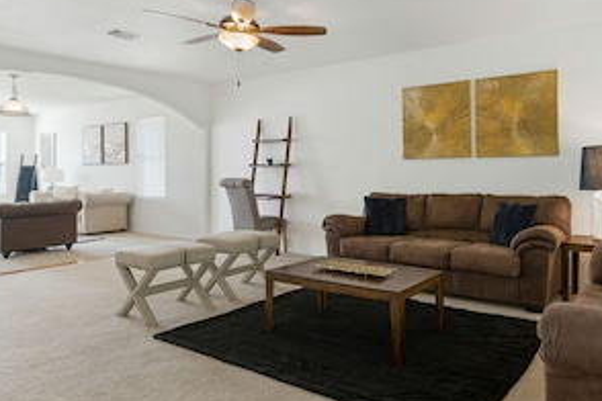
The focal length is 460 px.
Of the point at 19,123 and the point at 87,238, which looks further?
the point at 19,123

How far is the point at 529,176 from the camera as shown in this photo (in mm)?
4408

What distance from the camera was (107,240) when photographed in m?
8.20

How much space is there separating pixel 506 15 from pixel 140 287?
3745 millimetres

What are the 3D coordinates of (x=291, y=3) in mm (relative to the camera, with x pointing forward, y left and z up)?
(3746, 37, 1654)

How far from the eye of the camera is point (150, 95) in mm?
6900

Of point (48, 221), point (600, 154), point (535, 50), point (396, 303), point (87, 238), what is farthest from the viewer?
point (87, 238)

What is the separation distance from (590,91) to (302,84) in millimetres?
3666

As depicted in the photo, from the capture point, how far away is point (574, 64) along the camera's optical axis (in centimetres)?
401

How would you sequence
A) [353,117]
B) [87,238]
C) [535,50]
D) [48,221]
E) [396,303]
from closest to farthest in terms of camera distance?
[396,303] → [535,50] → [353,117] → [48,221] → [87,238]

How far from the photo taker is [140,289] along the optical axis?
3675 mm

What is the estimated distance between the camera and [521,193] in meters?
4.48

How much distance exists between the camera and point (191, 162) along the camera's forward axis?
8014mm

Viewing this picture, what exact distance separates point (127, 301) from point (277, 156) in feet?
11.1

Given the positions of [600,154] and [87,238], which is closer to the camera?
[600,154]

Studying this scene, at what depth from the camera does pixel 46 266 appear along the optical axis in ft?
20.0

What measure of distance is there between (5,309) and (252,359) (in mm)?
2485

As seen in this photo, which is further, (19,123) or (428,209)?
(19,123)

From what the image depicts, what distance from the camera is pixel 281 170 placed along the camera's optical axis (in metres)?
6.78

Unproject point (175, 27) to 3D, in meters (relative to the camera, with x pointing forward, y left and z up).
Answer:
(4.57, 1.14, 1.70)

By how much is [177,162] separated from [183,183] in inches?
15.2

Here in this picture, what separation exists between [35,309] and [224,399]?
8.11 feet

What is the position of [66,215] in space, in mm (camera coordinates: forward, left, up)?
(7208, 3170, -135)
